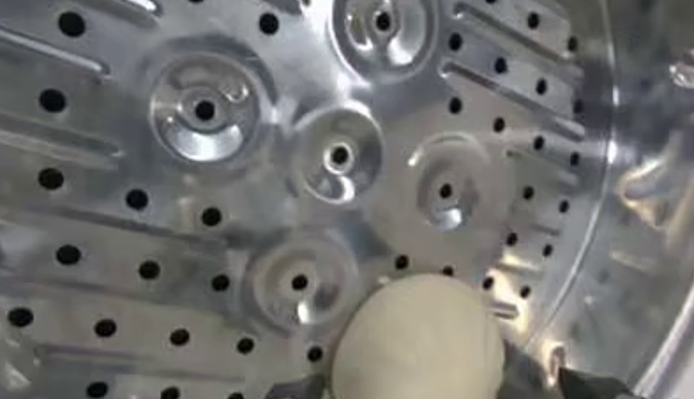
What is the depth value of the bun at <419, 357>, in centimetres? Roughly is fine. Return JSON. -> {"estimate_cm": 23}
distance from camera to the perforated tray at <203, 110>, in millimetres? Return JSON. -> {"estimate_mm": 206}
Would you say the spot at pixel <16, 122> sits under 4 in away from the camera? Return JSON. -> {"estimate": false}
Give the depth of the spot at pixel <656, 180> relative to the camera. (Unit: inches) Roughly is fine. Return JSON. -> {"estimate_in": 10}
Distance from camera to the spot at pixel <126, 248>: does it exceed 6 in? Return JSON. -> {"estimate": true}
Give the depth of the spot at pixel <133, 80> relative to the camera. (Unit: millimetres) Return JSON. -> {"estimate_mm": 193}
